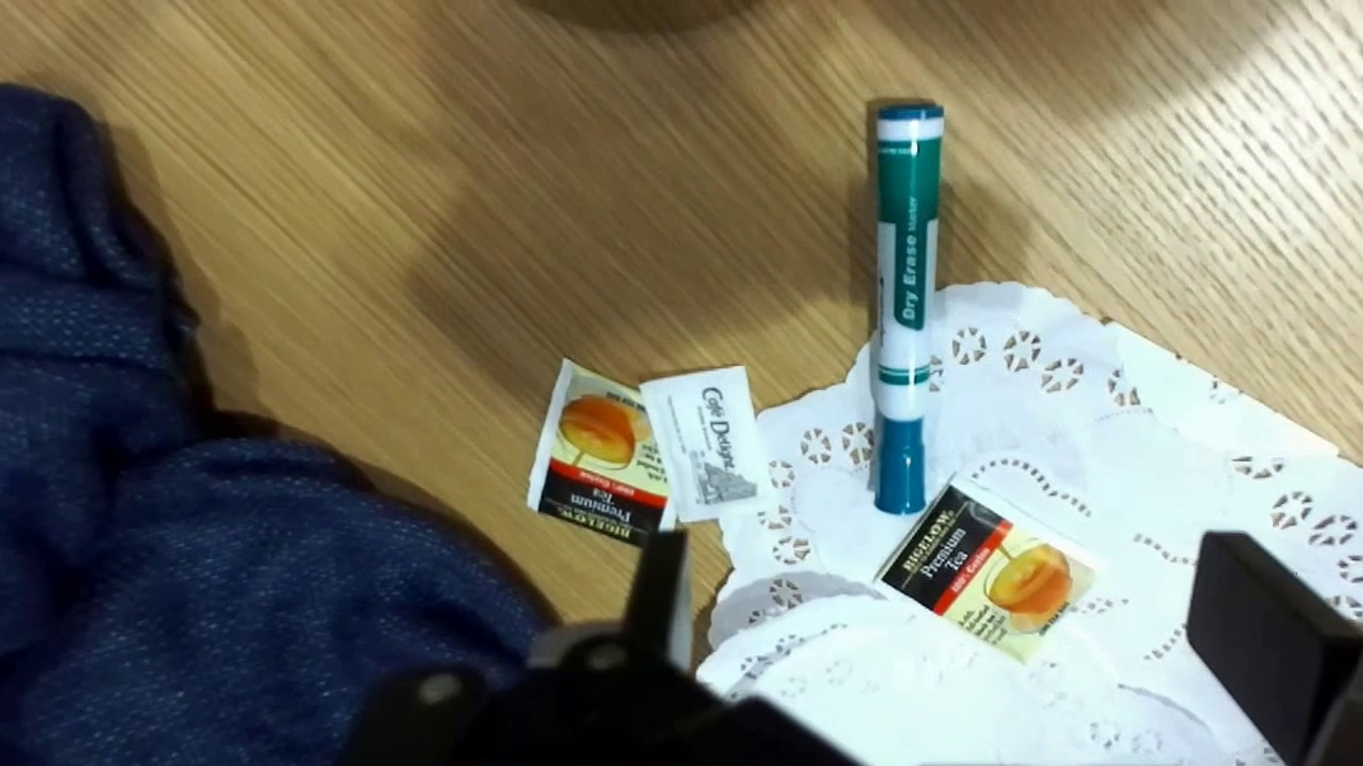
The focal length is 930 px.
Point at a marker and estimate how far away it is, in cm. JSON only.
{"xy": [911, 122], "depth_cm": 26.5}
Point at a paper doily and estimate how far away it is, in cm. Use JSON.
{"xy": [1131, 474], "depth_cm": 31.4}
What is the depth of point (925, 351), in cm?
29.8
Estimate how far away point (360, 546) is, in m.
0.351
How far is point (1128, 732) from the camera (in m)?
0.354
